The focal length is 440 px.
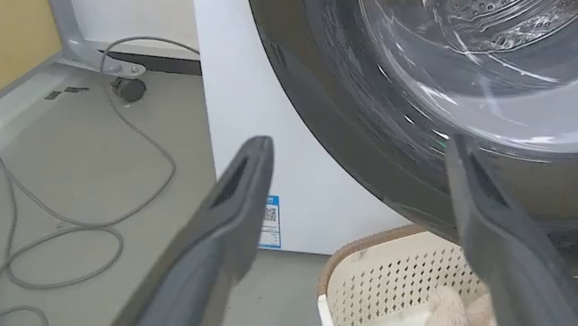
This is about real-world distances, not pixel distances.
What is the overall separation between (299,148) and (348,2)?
0.197 meters

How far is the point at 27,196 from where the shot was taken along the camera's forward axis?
83.7 cm

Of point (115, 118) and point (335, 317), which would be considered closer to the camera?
point (335, 317)

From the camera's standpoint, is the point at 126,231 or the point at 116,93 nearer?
the point at 126,231

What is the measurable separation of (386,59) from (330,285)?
0.251 meters

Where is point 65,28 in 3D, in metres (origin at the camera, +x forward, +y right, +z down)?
(1.050, -0.502, -0.304)

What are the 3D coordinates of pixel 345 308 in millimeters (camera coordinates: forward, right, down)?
(554, 71, 182)

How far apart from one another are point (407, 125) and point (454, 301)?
0.219m

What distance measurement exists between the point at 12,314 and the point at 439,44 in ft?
2.155

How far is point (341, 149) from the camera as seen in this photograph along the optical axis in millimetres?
454

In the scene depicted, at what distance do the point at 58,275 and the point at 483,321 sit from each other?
593 mm

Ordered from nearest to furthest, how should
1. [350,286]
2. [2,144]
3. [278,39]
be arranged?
[278,39] → [350,286] → [2,144]

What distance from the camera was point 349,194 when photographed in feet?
1.861

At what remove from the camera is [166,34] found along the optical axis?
42.68 inches

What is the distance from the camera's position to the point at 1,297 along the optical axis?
0.679 metres

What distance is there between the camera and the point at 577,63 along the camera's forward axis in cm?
40.6

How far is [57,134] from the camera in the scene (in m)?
0.974

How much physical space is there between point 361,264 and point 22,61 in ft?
2.761

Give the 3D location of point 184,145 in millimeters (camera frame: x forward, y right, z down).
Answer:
(928, -207, -36)

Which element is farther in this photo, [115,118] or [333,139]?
[115,118]

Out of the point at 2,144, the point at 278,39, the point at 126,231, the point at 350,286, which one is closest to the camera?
the point at 278,39

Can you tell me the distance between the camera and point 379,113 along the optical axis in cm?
44.3

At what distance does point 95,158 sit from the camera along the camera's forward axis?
90.9 centimetres
